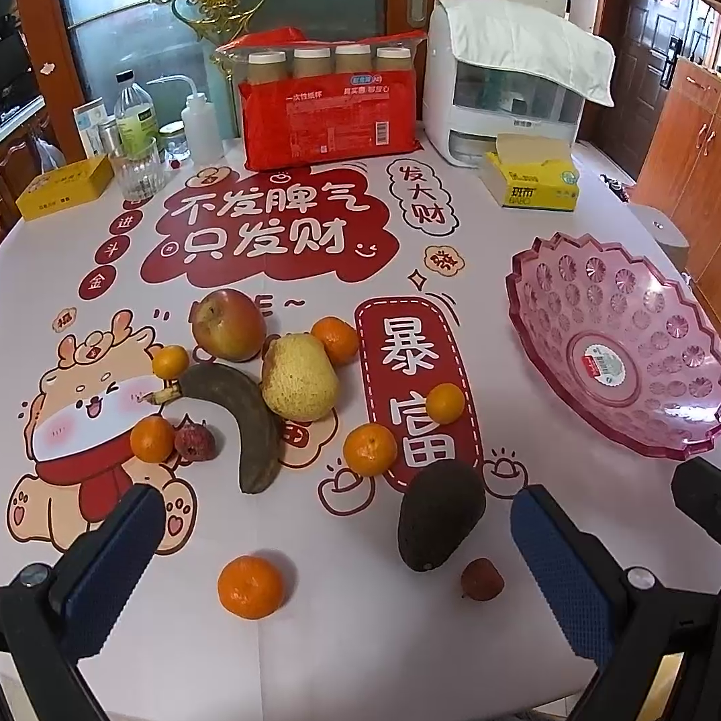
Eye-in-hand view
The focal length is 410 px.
If this photo were turned upside down, would the dark avocado show up to the right or left of the red apple?
(a) right (b) left
b
Reading the image from left to right, which do you come to first, the yellow pear or the dark avocado?
(a) the yellow pear (b) the dark avocado
a
Should the photographer's focus distance for the brown banana be set farther or nearer compared with that for the red paper-cup pack?
(a) nearer (b) farther
a
A list sorted from nearest to farthest from the camera puts the red paper-cup pack before the yellow pear. Is that order wrong or correct?
(a) wrong (b) correct
a
Claim one: the yellow tissue box at pixel [534, 174] is bigger than the dark avocado. Claim two: the dark avocado is bigger than the yellow tissue box at pixel [534, 174]. Which claim is false, claim one or claim two?
(a) claim two (b) claim one
a
To centre the brown banana in the next shot, should the wrist yaw right or left?
(a) right (b) left
b
